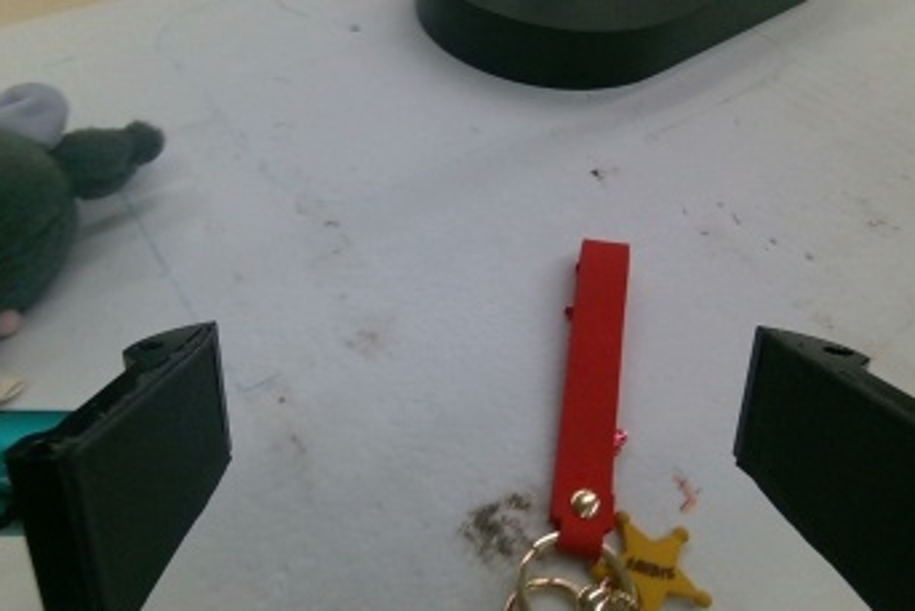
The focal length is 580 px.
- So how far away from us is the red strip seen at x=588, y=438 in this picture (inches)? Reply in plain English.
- About 6.7 inches.
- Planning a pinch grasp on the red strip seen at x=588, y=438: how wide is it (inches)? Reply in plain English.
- About 0.6 inches across.
